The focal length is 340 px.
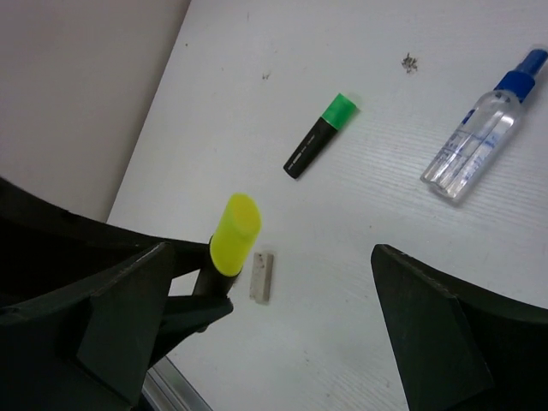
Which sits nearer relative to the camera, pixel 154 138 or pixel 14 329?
pixel 14 329

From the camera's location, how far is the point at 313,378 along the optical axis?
327 mm

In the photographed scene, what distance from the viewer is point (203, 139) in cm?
52.5

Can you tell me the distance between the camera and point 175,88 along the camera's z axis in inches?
24.26

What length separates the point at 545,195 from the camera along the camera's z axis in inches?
9.75

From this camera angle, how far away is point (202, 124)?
1.759 ft

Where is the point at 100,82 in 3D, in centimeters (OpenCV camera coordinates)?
(-30.7, -21.9, 60.3)

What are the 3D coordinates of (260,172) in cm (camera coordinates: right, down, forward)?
(-1.3, -4.0, 43.3)

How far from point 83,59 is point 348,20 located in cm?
44.9

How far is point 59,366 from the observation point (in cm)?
7.2

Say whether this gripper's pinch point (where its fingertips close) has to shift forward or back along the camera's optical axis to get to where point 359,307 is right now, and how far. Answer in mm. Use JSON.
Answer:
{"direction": "forward", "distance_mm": 166}

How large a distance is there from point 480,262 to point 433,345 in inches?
8.31

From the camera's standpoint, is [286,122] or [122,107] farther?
[122,107]

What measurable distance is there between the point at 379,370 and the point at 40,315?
11.41 inches

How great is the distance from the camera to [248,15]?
52.6 centimetres

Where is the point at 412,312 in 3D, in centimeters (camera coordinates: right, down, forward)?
(4.4, 3.4, 10.5)

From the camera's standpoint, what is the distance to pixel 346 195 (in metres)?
0.350

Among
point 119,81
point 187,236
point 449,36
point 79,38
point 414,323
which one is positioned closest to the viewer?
point 414,323

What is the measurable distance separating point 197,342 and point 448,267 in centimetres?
31.5

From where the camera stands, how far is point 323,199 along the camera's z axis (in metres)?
0.366

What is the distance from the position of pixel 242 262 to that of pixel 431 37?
0.311 meters

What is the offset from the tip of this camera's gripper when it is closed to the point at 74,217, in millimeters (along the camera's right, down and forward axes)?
(-92, -15, 9)

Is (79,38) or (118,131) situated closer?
(79,38)

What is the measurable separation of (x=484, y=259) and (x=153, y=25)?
66.6 centimetres

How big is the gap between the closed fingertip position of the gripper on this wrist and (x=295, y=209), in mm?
239

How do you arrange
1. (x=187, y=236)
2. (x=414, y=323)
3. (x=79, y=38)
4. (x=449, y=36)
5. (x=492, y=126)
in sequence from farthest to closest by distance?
(x=79, y=38) → (x=187, y=236) → (x=449, y=36) → (x=492, y=126) → (x=414, y=323)

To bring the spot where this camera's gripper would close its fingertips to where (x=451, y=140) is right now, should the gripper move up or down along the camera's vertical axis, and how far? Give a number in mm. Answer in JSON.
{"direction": "up", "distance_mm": 72}
